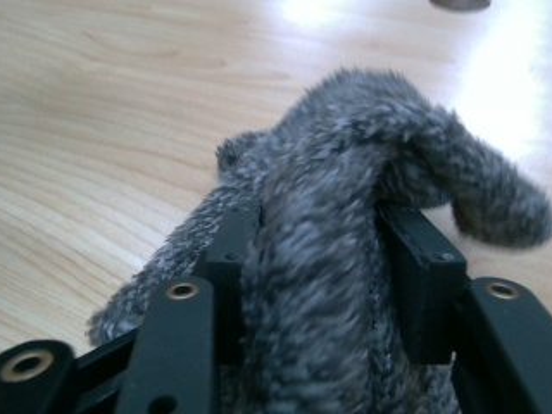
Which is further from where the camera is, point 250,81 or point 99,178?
point 250,81

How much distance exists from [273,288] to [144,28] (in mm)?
311

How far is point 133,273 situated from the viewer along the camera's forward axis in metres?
0.16

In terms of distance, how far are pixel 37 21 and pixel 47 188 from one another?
23.1 cm

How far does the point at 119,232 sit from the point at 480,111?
0.668 feet

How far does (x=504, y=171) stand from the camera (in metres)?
0.09

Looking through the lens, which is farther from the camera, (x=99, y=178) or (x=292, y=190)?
(x=99, y=178)

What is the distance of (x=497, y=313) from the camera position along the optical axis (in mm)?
61

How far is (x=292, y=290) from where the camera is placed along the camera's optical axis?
0.07m

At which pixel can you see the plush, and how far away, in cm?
(338,226), 7.2 cm

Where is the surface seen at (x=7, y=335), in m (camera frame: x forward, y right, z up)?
(0.144, -0.101, -0.049)

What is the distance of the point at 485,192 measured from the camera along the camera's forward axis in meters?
0.09

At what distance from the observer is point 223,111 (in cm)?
22.7

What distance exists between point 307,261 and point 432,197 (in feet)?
0.14

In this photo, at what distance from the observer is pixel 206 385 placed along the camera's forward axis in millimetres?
49

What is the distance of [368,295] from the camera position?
0.246 ft

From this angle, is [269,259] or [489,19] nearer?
[269,259]

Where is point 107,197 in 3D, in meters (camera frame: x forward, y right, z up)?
(0.188, -0.083, 0.005)
